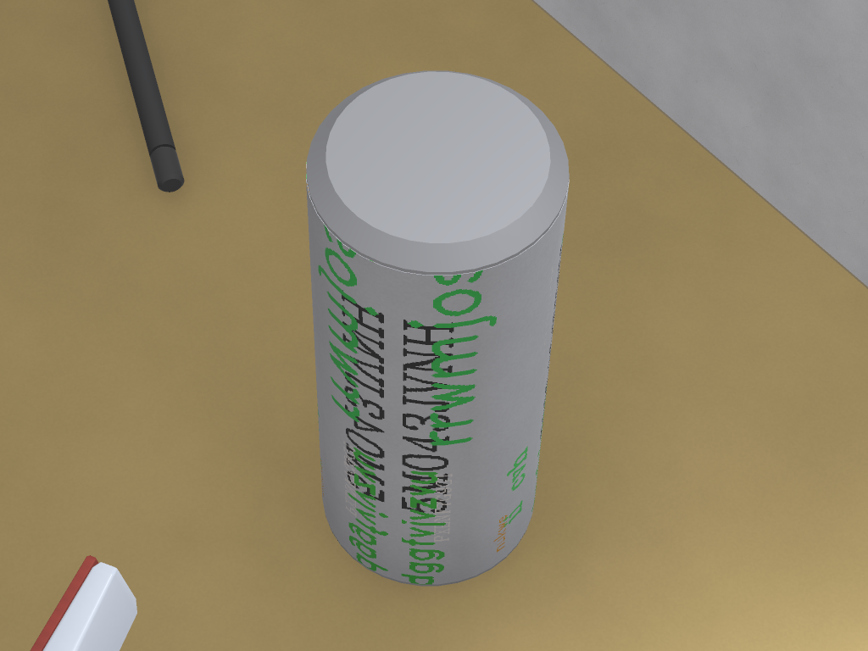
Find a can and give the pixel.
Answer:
(433, 318)

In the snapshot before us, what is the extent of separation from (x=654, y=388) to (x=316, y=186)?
0.529 feet

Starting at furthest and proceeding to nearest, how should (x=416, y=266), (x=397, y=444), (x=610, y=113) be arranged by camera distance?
(x=610, y=113), (x=397, y=444), (x=416, y=266)

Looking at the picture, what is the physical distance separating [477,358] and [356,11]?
0.724ft

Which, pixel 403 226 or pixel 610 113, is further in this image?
pixel 610 113

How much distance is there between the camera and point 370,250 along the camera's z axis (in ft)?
1.34

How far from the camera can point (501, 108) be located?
0.43m

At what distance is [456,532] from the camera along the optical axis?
48.9 centimetres

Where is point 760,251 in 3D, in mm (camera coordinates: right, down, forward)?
(90, -20, 575)

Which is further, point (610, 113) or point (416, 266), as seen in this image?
point (610, 113)

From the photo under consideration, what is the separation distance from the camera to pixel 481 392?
0.44 metres

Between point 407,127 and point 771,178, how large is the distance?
746 mm

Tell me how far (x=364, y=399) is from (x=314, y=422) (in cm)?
9.2

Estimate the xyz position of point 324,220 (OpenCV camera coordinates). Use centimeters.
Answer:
(-2.2, -2.1, 41.3)

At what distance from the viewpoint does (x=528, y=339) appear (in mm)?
439

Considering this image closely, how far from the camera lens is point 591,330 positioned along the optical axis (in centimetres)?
55.9

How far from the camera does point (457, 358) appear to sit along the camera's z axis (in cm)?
43.0

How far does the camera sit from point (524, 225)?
1.344ft
